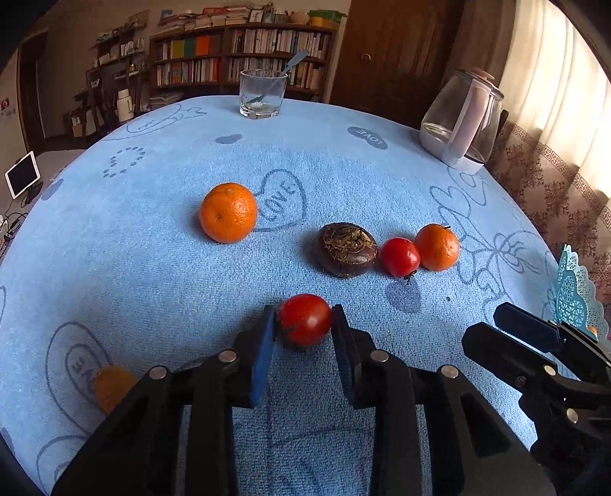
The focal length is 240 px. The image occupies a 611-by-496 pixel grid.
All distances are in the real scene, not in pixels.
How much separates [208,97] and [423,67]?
1.84 metres

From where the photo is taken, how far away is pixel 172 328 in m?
0.11

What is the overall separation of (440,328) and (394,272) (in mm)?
53

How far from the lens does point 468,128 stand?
0.25 metres

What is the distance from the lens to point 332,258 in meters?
0.14

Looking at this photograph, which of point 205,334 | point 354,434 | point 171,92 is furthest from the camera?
point 171,92

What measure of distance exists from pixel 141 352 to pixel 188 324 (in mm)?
34

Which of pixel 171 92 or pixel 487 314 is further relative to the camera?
pixel 171 92

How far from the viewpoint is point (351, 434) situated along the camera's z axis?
89 mm

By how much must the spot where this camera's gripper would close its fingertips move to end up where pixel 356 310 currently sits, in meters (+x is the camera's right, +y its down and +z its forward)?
(0.032, 0.001, 0.008)

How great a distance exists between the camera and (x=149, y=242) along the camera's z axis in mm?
141

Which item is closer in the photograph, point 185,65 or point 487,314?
point 487,314

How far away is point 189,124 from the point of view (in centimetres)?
27.3

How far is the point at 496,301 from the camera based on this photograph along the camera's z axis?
0.16m

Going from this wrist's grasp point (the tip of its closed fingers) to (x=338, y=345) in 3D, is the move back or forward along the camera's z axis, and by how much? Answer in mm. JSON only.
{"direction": "back", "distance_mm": 35}

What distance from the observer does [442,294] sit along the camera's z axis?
0.15 meters

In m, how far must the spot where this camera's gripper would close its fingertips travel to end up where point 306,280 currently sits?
0.02

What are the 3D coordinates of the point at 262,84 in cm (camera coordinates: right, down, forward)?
(-6.0, -24.8, 28.0)

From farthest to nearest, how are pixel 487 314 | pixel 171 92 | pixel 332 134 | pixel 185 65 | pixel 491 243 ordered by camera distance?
pixel 171 92 → pixel 185 65 → pixel 332 134 → pixel 491 243 → pixel 487 314

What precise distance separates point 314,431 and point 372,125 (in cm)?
45.1

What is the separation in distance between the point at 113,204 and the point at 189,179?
0.08 m

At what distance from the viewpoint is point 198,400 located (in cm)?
5.4

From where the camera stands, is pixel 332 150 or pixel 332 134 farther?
pixel 332 134

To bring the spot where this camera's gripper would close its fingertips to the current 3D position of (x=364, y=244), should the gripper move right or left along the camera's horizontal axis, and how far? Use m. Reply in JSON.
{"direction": "right", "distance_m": 0.039}

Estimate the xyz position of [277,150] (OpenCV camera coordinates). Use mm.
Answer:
(-30, -113, 246)

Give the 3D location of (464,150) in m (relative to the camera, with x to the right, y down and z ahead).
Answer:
(0.253, -0.159, 0.280)

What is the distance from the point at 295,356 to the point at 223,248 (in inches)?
3.33
